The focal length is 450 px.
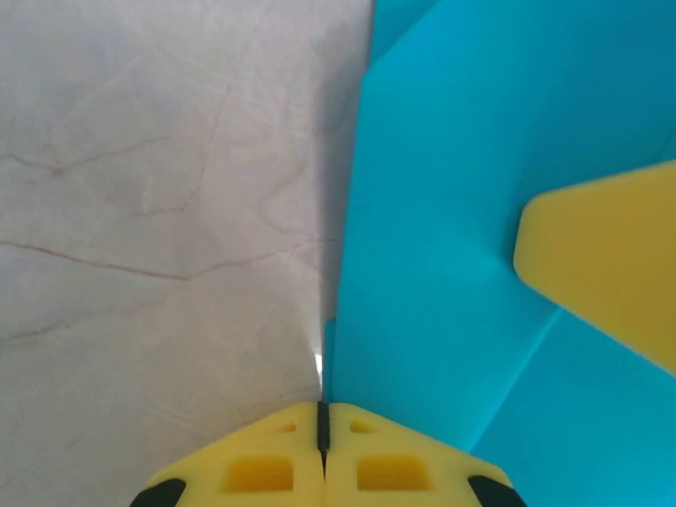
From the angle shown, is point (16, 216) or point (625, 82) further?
point (625, 82)

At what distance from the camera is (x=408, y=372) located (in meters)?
0.094

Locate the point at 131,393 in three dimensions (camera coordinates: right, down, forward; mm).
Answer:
(-36, 25, 77)

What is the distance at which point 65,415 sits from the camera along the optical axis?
7.2 cm

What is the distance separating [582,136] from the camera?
99 mm

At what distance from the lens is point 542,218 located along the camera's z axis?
0.082 metres

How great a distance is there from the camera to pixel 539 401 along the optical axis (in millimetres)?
113

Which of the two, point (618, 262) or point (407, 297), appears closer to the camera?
point (618, 262)

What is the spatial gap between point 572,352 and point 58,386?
113 millimetres

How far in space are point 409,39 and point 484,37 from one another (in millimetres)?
14

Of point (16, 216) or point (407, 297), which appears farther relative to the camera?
point (407, 297)

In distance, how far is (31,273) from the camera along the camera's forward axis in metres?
0.067

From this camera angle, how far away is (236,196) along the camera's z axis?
79 millimetres

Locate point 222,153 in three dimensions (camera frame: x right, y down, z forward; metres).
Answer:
(-0.020, -0.017, 0.076)

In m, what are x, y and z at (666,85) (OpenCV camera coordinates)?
(0.078, -0.040, 0.109)

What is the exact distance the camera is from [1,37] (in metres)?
0.060

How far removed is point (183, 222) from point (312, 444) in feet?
0.140

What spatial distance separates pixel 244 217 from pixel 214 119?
0.057 feet

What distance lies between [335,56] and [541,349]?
0.082 metres

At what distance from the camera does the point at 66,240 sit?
6.8cm
